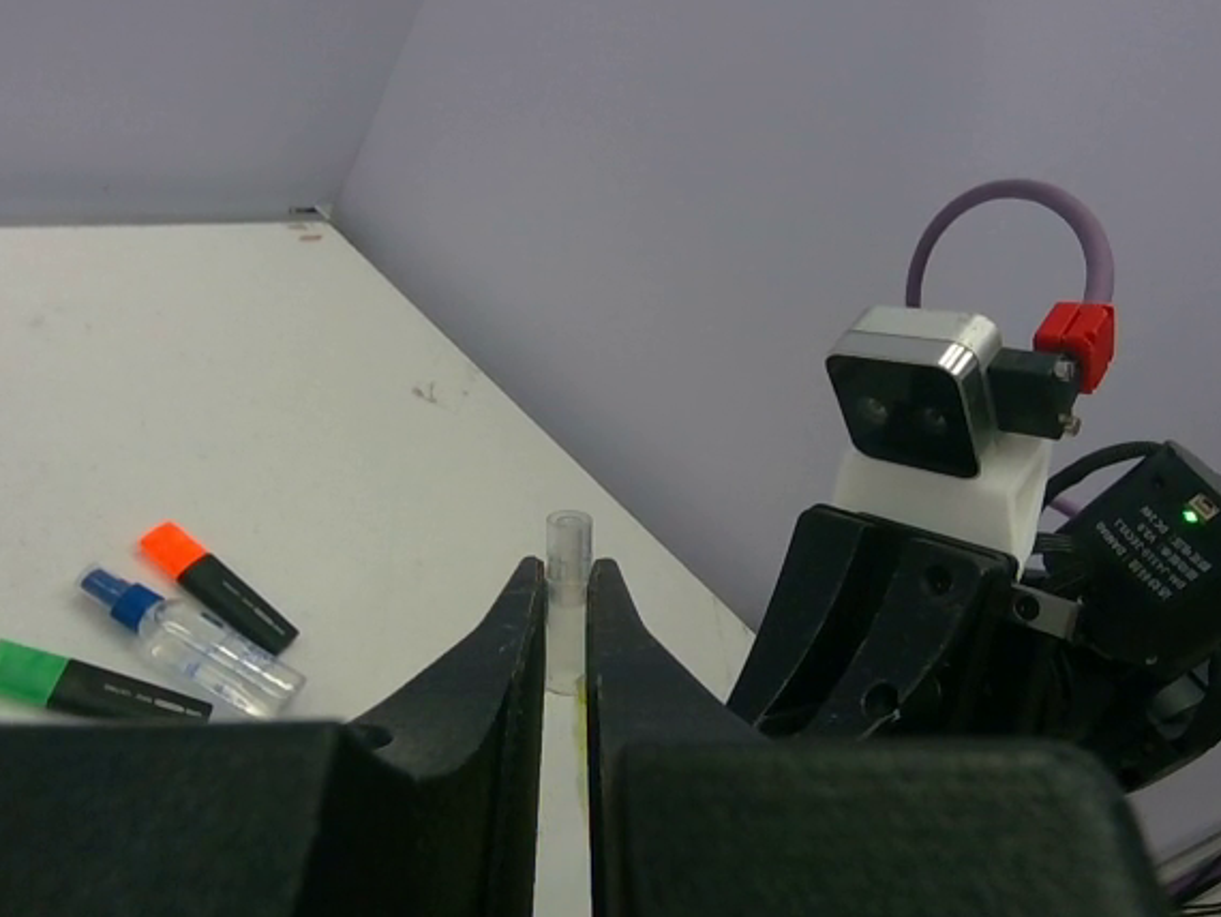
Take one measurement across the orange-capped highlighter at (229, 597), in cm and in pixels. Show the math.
Physical span ≈ 10.7 cm
Edge pixels: (150, 531), (289, 646)
Apparent span = √((289 - 150)² + (646 - 531)²) = 180 px
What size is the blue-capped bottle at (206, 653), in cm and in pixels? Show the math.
Physical span ≈ 12.0 cm
Edge pixels: (89, 594), (292, 696)
Apparent span = √((292 - 89)² + (696 - 594)²) = 227 px
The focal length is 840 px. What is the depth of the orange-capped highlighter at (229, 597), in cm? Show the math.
Distance from the camera = focal length × physical span / apparent span = 840 × 10.7 / 180 = 49.9 cm
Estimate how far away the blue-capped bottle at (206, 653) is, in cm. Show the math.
Distance from the camera = focal length × physical span / apparent span = 840 × 12.0 / 227 = 44.4 cm
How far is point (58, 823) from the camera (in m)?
0.032
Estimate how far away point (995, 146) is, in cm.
63.0
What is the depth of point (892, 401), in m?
0.222
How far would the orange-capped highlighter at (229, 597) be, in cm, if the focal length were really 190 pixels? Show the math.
Distance from the camera = focal length × physical span / apparent span = 190 × 10.7 / 180 = 11.3 cm
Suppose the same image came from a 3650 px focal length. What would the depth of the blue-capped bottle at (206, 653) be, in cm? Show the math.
Distance from the camera = focal length × physical span / apparent span = 3650 × 12.0 / 227 = 193.0 cm
